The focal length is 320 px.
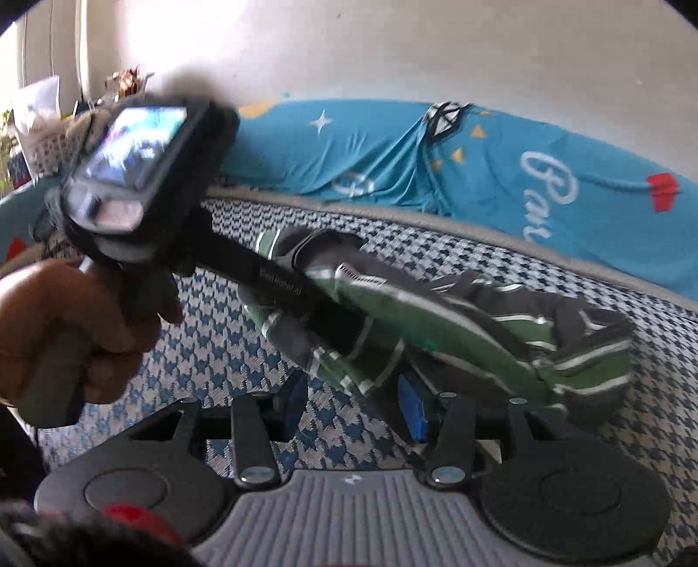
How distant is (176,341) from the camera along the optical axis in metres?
0.286

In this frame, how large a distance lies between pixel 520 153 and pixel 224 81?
2.232 feet

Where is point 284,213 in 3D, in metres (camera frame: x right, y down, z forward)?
(-0.103, -0.139, 0.488)

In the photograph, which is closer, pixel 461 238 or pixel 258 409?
pixel 258 409

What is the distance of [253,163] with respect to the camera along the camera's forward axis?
563 mm

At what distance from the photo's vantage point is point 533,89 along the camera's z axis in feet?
1.152

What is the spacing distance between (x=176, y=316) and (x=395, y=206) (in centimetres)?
35.2

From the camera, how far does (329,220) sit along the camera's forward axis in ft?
1.493

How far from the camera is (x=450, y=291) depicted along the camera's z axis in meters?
0.302

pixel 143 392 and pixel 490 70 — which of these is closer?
pixel 143 392

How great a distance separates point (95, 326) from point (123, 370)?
0.038 m

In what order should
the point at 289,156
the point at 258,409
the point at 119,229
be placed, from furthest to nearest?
the point at 289,156
the point at 119,229
the point at 258,409

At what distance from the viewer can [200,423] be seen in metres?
0.077

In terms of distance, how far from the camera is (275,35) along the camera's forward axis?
0.491 metres

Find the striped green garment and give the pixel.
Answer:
(436,332)

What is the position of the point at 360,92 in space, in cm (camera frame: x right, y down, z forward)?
(1.8, -37.4, 49.4)

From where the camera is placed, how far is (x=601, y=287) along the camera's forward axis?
0.309 meters

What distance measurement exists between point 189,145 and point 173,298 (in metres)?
0.102
